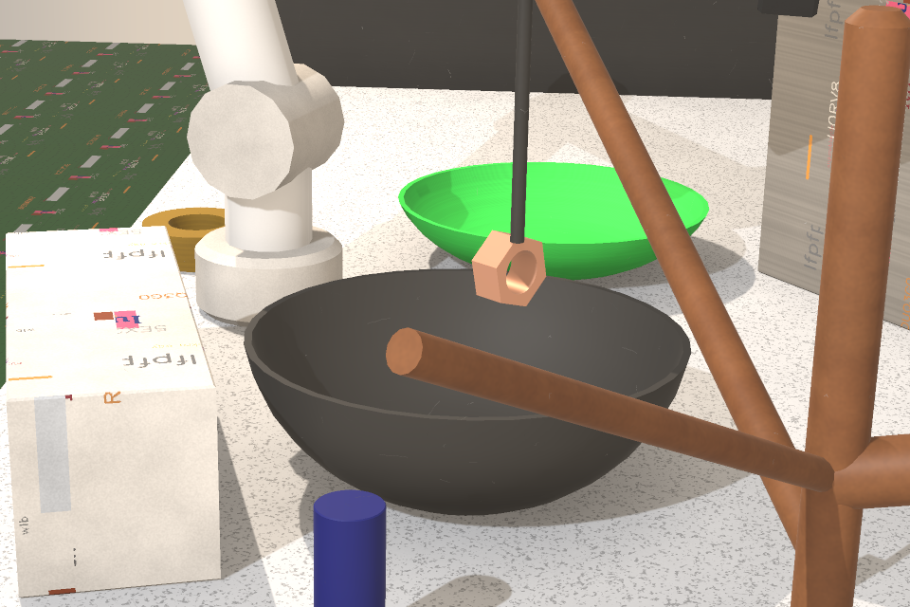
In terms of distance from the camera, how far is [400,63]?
1382 millimetres

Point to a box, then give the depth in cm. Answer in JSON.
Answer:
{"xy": [107, 414], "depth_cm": 56.4}

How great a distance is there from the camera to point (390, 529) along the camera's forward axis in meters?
0.63

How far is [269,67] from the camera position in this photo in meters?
0.82

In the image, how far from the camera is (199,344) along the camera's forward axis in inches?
23.89

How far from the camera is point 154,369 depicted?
1.913 feet

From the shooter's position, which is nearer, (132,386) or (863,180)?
(863,180)

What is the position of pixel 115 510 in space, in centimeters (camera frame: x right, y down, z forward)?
(-11.3, 6.9, 57.5)

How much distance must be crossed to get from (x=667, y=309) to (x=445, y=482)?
0.993 feet

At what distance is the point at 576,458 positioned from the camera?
0.60m

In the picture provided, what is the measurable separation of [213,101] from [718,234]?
1.100 ft

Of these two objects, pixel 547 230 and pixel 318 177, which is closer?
pixel 547 230

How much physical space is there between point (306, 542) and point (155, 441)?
0.08 m

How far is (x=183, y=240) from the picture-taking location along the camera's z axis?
914 millimetres

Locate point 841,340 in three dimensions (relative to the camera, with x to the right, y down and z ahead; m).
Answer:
(0.056, 0.005, 0.253)

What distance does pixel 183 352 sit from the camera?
0.60m

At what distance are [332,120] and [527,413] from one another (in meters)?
0.20

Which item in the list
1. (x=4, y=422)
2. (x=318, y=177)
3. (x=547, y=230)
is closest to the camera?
(x=4, y=422)
